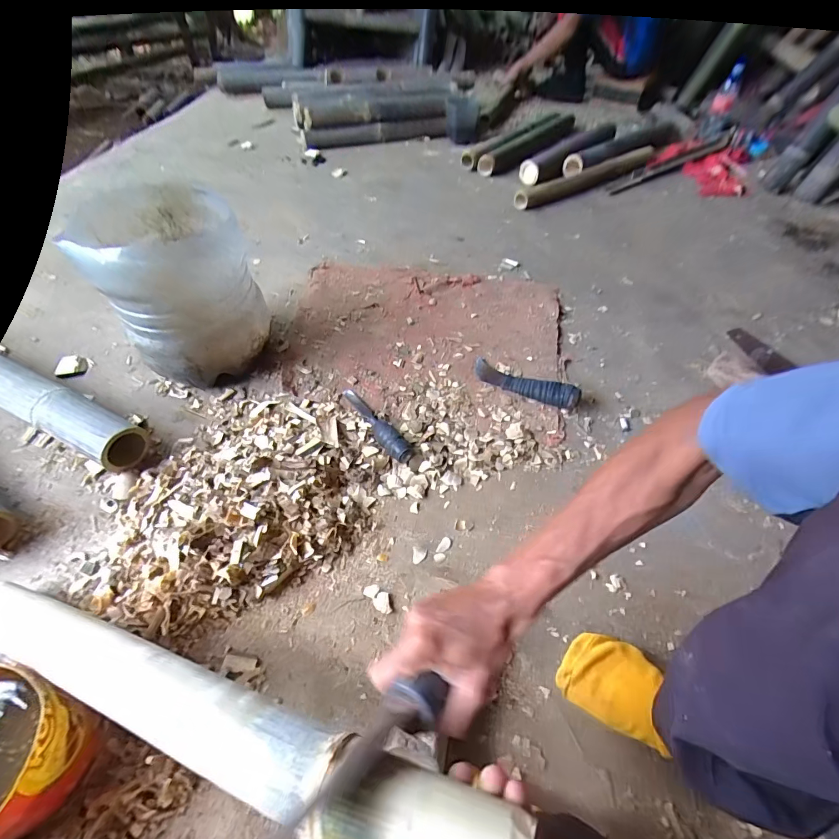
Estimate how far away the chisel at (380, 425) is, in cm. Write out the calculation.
Edges: (343, 393), (410, 460)
True size ≈ 16.3 cm
Apparent size = √((410 − 343)² + (460 − 393)²) = 95 px
Focal length ≈ 410 px
Depth = focal length × true size / apparent size = 410 × 16.3 / 95 = 70.3 cm
